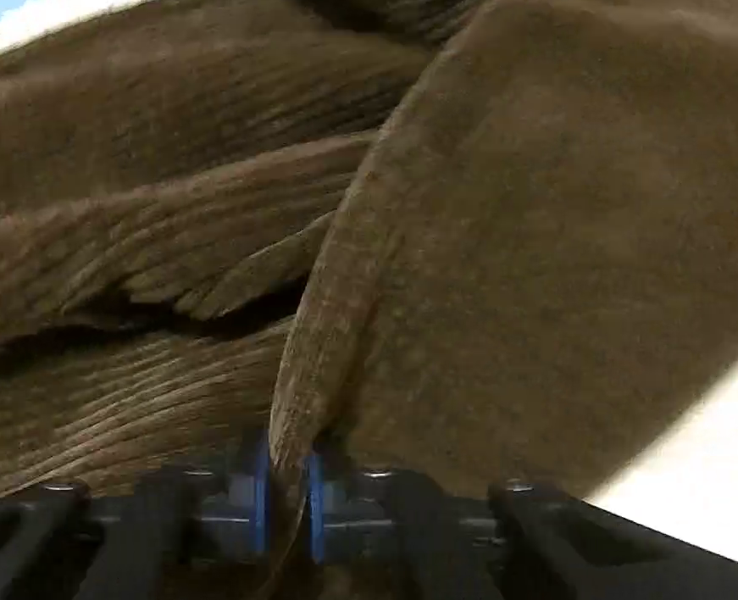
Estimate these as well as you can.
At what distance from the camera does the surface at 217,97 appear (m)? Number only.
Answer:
0.227
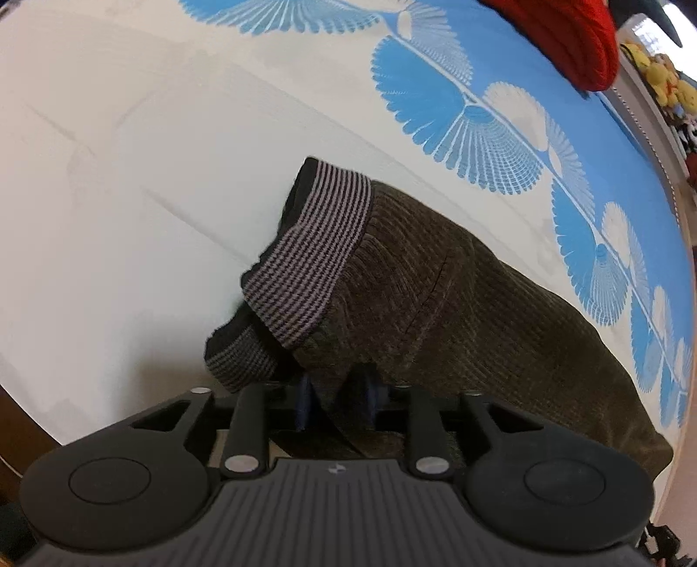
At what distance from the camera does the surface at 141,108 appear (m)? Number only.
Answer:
0.202
